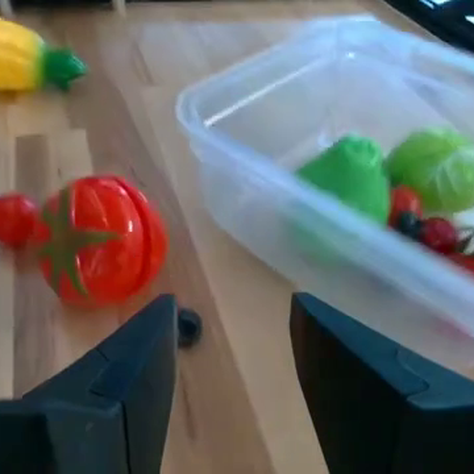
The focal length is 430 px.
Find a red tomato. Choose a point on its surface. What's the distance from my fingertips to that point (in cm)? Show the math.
Where the fingertips would meet: at (239, 310), depth ≈ 10.9 cm
Red tomato: at (102, 237), depth ≈ 15.9 cm
Forward = object depth - fingertip depth = 15.9 - 10.9 = 5.0 cm
Right of the fingertips ≈ -4.6 cm
Down from the fingertips ≈ -1.9 cm
Total distance = √(forward² + right² + down²) = √(5.0² + (-4.6)² + (-1.9)²) = 7.1 cm
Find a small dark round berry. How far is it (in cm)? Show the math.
Pixel: (188, 321)
Edge pixels: (190, 310), (190, 346)
Size in pixels = 346 - 310 = 36 px
Physical size ≈ 1.6 cm
Distance = focal length · physical size / size in pixels = 430 · 1.6 / 36 = 19.1 cm
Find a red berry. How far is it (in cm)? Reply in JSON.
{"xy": [437, 235], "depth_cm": 20.2}
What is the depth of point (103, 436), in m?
0.050
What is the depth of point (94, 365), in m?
0.068
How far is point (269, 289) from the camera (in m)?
0.204
